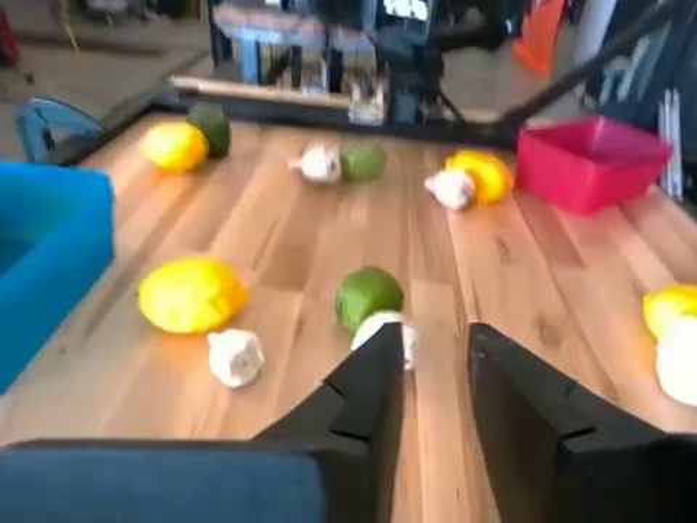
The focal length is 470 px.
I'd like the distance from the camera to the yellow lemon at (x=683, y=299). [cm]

35.8 cm

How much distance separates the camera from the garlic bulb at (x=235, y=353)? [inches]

11.1 in

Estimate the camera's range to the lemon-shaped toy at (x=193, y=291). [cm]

31.1 cm

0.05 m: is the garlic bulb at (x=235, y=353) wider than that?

nope

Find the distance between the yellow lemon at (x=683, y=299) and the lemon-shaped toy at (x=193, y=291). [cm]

35.8 cm

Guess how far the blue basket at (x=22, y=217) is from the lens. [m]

0.381 m

